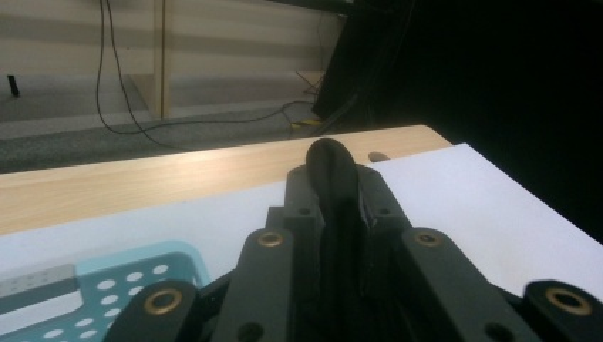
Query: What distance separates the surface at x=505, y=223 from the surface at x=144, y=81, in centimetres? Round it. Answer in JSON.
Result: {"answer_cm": 150}
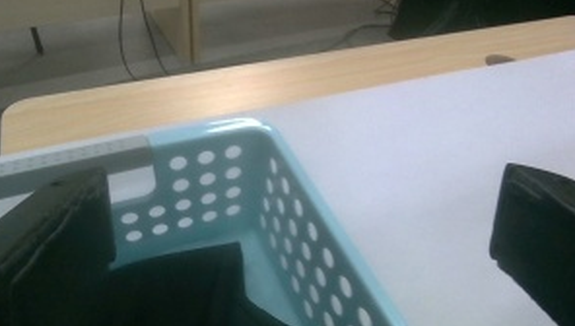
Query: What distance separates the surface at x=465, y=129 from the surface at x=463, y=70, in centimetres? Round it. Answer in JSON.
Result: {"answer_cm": 10}
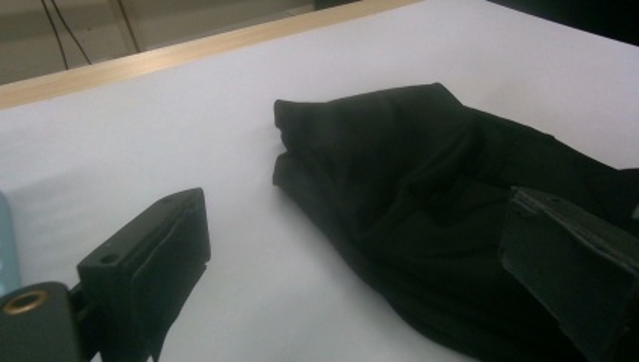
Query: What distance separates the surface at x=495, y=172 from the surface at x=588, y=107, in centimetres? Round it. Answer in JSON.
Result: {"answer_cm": 18}
